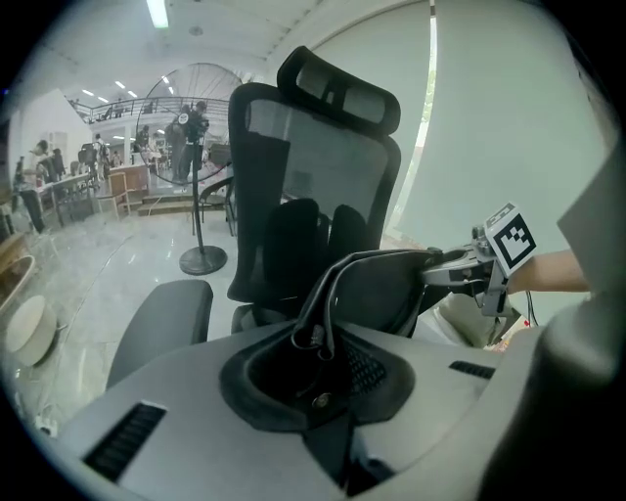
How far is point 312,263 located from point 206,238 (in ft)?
5.366

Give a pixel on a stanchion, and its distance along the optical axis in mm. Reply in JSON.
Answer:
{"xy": [201, 256], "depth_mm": 1150}

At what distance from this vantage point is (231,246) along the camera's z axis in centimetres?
148.4

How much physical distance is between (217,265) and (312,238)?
3.637ft

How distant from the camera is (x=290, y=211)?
345 mm

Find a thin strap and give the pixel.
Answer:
(330, 311)

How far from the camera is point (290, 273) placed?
396 mm

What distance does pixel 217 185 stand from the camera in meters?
1.294

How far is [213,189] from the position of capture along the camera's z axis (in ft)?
4.215

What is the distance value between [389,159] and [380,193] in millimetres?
129

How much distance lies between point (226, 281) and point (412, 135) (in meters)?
1.634

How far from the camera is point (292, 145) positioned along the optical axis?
302 mm

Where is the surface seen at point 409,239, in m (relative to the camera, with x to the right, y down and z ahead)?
(0.604, -0.052, 0.831)

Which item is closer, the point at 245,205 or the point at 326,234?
the point at 245,205

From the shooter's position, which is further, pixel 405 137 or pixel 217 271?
pixel 217 271

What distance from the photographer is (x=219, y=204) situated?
150.7 cm

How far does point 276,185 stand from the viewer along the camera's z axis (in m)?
0.312

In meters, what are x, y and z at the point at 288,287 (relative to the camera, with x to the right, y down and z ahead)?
(-0.069, 0.112, 0.408)

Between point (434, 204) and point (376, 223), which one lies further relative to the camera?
point (434, 204)
